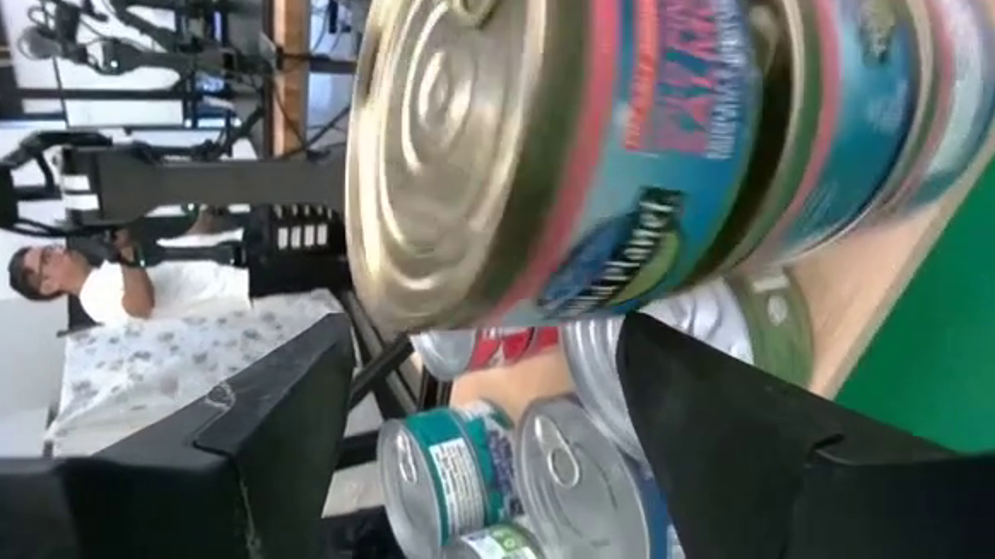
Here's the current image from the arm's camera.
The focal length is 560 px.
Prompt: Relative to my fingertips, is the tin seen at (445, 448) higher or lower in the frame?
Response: Lower.

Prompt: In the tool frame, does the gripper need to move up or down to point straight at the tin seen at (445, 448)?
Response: Down.

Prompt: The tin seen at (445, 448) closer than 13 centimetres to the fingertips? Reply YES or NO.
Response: NO.

